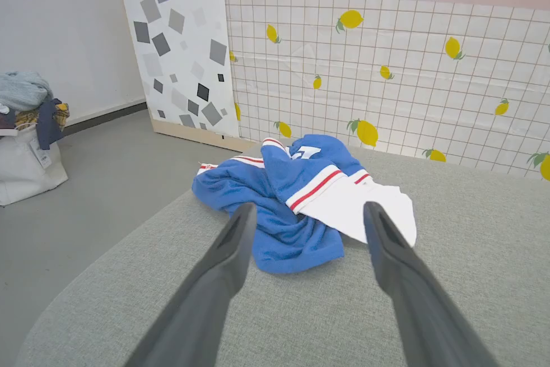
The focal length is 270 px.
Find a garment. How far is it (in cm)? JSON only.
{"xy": [321, 167], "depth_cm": 31.0}
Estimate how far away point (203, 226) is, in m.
0.325
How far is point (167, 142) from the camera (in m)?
1.417
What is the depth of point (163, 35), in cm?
113.8
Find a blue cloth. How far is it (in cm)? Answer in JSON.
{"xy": [18, 93], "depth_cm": 88.8}
